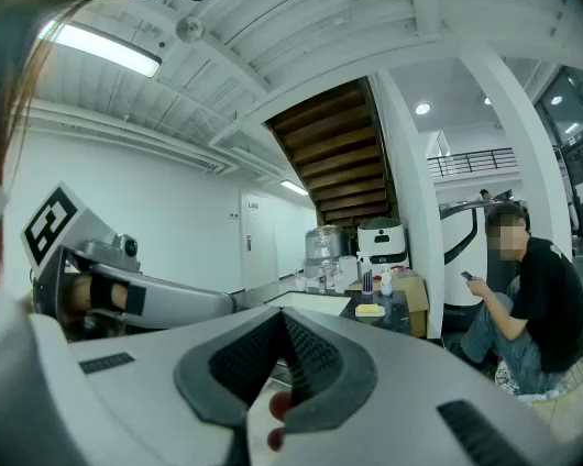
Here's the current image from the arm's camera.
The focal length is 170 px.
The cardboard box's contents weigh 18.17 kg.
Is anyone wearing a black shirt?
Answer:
Yes, the person on the right is wearing one.
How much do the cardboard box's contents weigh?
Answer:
18.17 kg
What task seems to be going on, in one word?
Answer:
Grasping
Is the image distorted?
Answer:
Yes, a wide fisheye lens makes straight lines look curved.
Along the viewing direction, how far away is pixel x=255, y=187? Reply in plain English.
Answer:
3.54 m, roughly.
